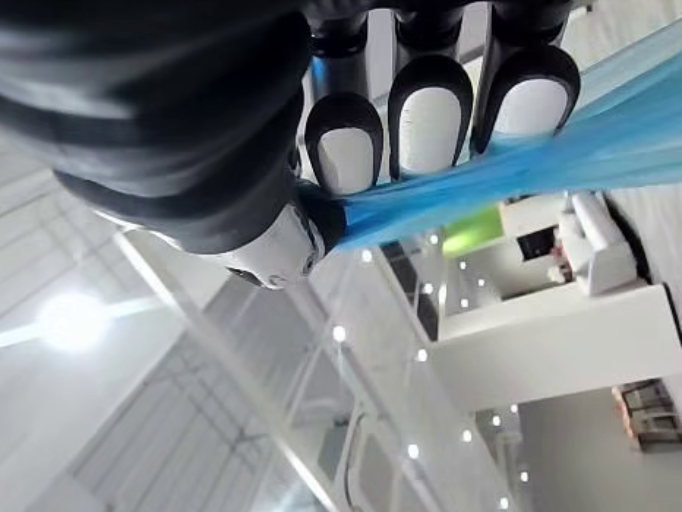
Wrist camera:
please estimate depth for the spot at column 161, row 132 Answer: 5.3 cm
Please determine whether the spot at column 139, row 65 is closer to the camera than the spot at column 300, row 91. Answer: yep
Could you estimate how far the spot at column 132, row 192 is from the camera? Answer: 6.2 cm
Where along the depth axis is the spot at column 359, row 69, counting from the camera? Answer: 9.2 cm
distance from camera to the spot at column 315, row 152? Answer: 9.3 cm
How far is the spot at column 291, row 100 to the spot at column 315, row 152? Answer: 2.5 cm
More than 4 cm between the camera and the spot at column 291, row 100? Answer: yep
